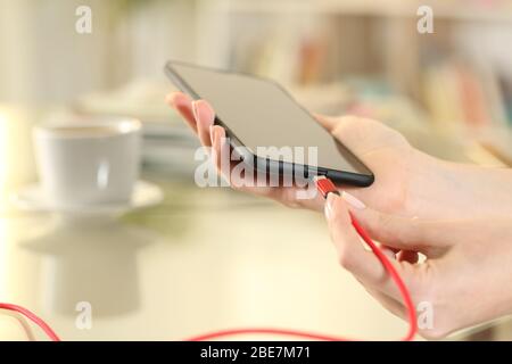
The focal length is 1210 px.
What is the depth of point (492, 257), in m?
0.83
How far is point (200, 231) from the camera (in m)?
1.09
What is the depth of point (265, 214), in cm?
114.9
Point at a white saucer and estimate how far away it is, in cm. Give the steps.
Location: (46, 205)
Edges: (14, 203), (163, 198)
Size in pixels = √((163 − 14)² + (203 − 198)²) = 149 px
True size ≈ 13.9 cm
Depth = focal length × true size ÷ size in pixels = 1210 × 13.9 ÷ 149 = 112.9 cm
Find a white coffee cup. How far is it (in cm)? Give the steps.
Location: (88, 160)
Edges: (38, 167), (139, 154)
Size in pixels = √((139 − 38)² + (167 − 154)²) = 102 px
True size ≈ 9.4 cm
Depth = focal length × true size ÷ size in pixels = 1210 × 9.4 ÷ 102 = 111.5 cm
